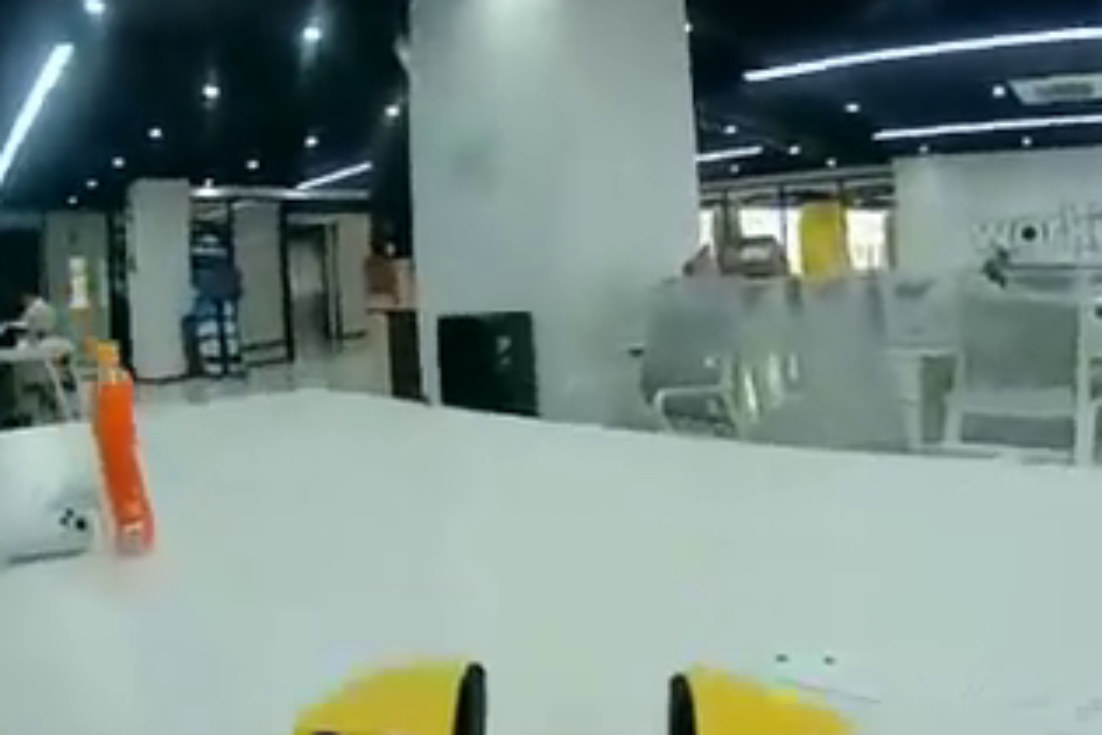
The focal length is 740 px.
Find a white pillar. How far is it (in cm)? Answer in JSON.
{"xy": [557, 190], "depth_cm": 305.6}
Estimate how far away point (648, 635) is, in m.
0.536
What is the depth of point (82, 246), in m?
6.083
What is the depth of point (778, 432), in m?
2.255
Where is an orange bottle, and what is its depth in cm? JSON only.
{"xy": [113, 390], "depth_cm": 66.6}
